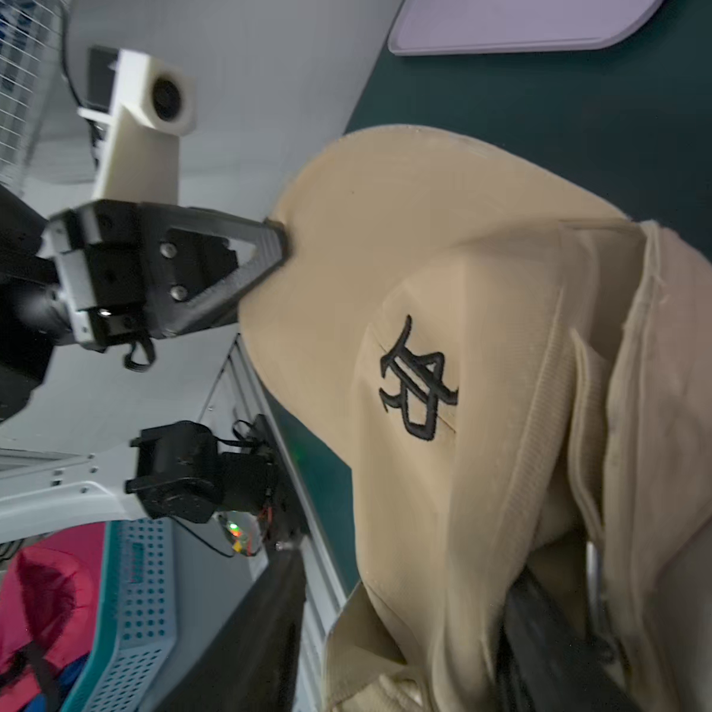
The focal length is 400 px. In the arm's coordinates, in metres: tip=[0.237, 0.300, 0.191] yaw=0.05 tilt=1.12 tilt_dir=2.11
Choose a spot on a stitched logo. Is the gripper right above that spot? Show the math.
Stitched logo: pixel (418, 372)
Spot straight below the gripper: (628, 568)
Error right in the picture ≈ -0.018 m
Error up in the picture ≈ 0.064 m
Picture right, in the arm's axes = (cos(yaw), sin(yaw)) = (cos(0.05), sin(0.05)) = (0.999, 0.050)
Picture up, in the arm's axes = (-sin(yaw), cos(yaw)) = (-0.050, 0.999)
Move = error right * picture right + error up * picture up = -0.018 * (0.999, 0.050) + 0.064 * (-0.050, 0.999) = (-0.021, 0.063) m
Goal = tip + move = (0.237, 0.300) + (-0.021, 0.063) = (0.216, 0.363) m
Distance to move = sqrt((-0.021)^2 + 0.063^2) = 0.066 m
Lined up (within 0.02 m)? 0.066 >= 0.02, so no
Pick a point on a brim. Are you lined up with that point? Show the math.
Brim: pixel (402, 191)
Spot straight below the gripper: (628, 568)
Error right in the picture ≈ -0.011 m
Error up in the picture ≈ 0.138 m
Picture right, in the arm's axes = (cos(yaw), sin(yaw)) = (cos(0.05), sin(0.05)) = (0.999, 0.050)
Picture up, in the arm's axes = (-sin(yaw), cos(yaw)) = (-0.050, 0.999)
Move = error right * picture right + error up * picture up = -0.011 * (0.999, 0.050) + 0.138 * (-0.050, 0.999) = (-0.018, 0.137) m
Goal = tip + move = (0.237, 0.300) + (-0.018, 0.137) = (0.219, 0.437) m
Distance to move = sqrt((-0.018)^2 + 0.137^2) = 0.138 m
Lined up (within 0.02 m)? 0.138 >= 0.02, so no
